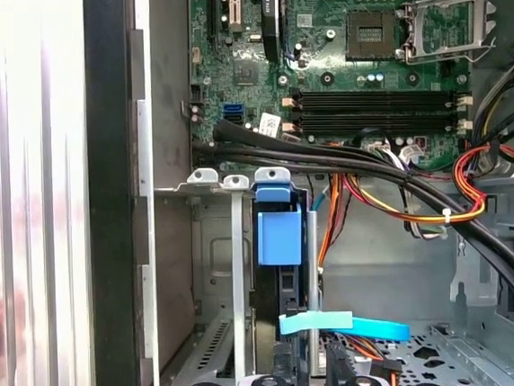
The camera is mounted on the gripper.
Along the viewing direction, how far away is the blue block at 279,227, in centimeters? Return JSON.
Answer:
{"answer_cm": 17.6}
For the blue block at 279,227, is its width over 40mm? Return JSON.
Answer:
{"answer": false}
